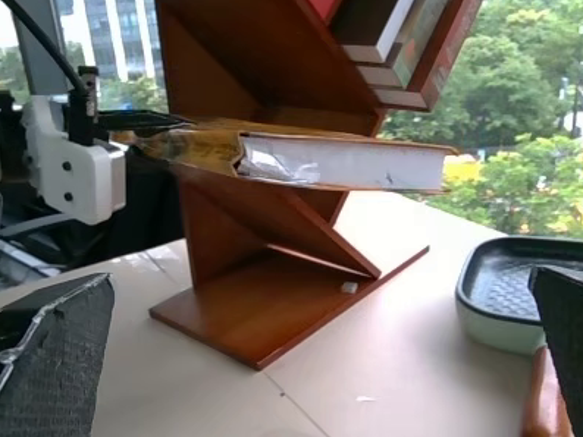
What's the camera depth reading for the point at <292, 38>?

18.4 inches

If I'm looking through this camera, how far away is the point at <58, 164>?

13.0 inches

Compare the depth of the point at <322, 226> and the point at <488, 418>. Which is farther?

the point at <322, 226>

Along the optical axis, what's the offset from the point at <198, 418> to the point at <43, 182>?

-3.9 inches

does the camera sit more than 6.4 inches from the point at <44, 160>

yep

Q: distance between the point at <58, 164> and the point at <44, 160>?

0.5 inches

